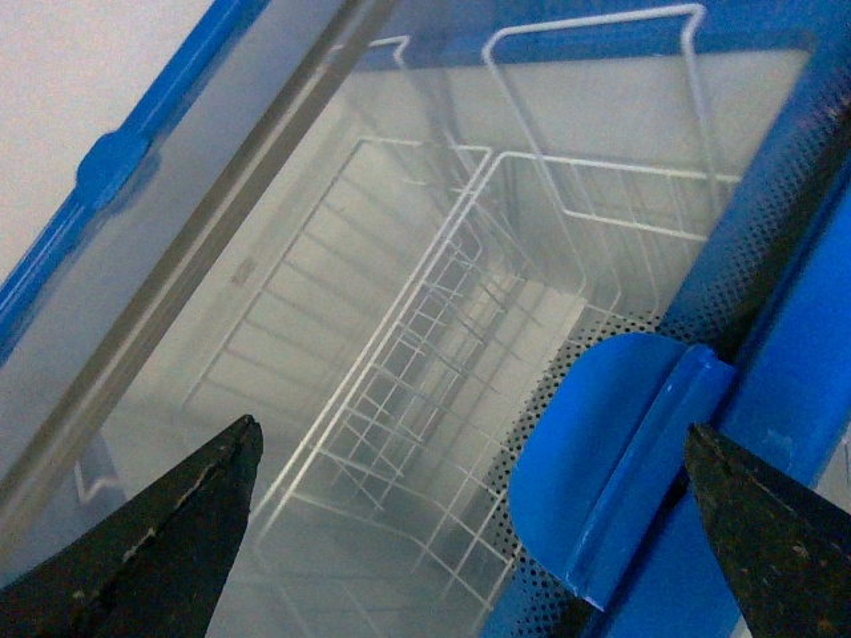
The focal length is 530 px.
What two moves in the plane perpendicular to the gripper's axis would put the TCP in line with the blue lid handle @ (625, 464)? right 4.4 cm and down 3.2 cm
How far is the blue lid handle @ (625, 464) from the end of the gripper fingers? about 6.1 cm
